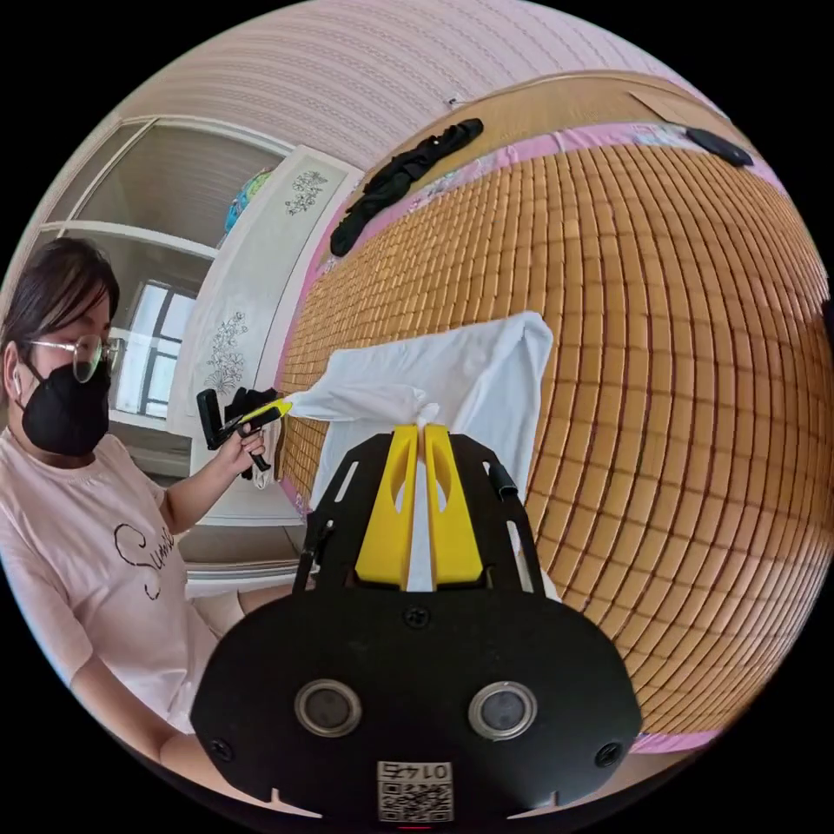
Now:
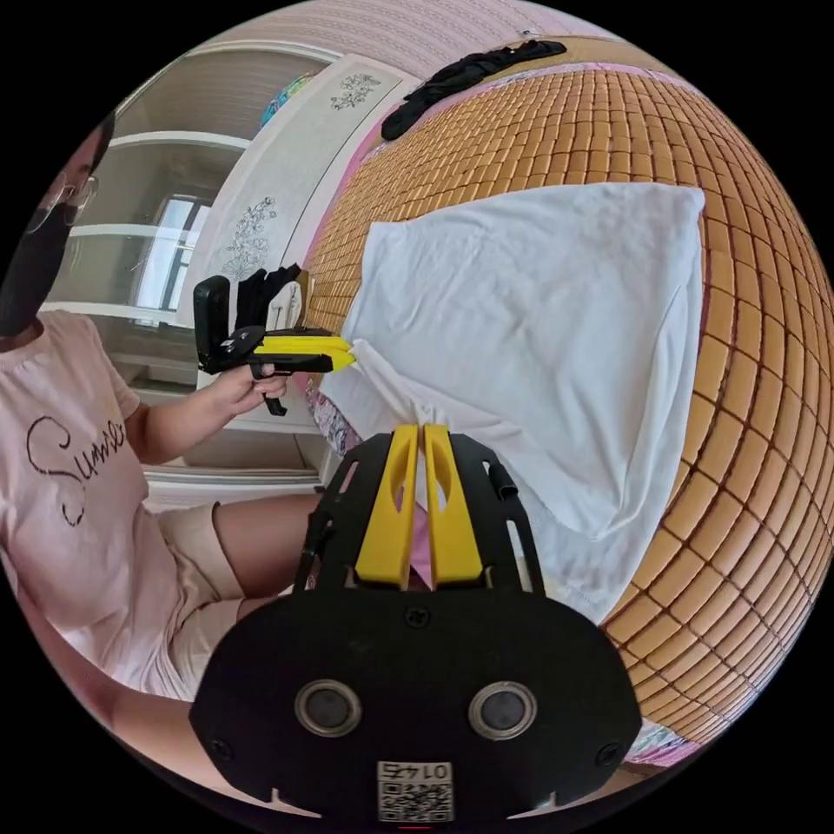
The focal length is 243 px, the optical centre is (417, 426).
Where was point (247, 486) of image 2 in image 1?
[244, 576]
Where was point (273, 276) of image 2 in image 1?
[252, 395]
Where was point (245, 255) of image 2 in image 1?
[224, 369]
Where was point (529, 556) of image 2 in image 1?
on the gripper
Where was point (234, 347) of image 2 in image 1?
moved
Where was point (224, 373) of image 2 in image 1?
moved
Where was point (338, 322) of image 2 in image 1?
[315, 453]
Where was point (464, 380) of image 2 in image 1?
hidden
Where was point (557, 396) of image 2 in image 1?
hidden
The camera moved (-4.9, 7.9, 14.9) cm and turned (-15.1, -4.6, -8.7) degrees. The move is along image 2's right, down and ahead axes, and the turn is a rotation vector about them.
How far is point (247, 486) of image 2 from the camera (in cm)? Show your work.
Same point in image 1: (244, 576)
Lens distortion: too large to triangulate
Depth ≈ 130.1 cm
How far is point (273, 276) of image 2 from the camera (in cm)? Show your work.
Same point in image 1: (252, 395)
Lens distortion: too large to triangulate
Depth ≈ 56.6 cm
